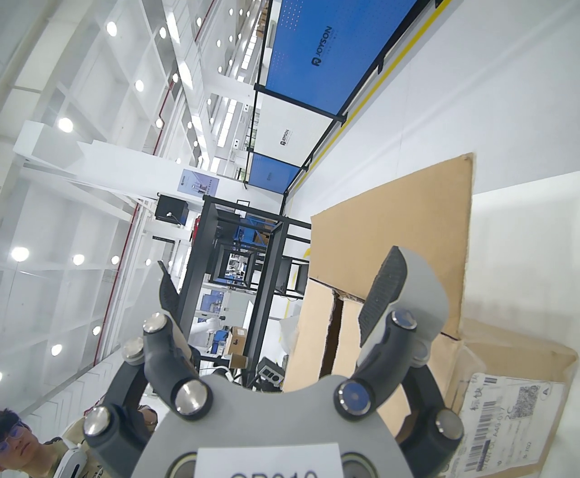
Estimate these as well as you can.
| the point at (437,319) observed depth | 7.4 centimetres |
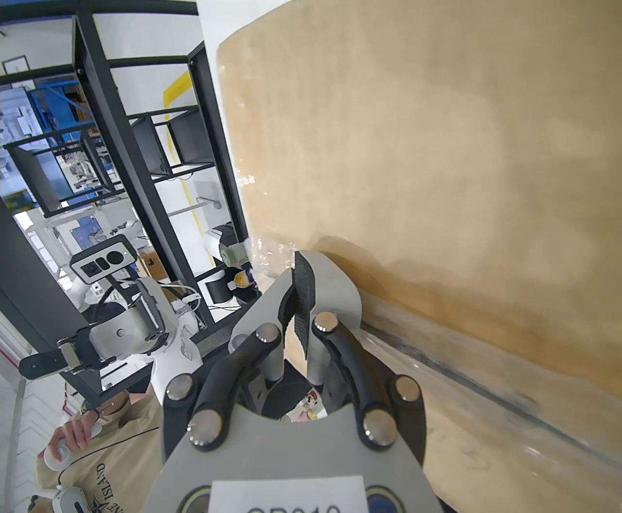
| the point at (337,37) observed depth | 6.2 centimetres |
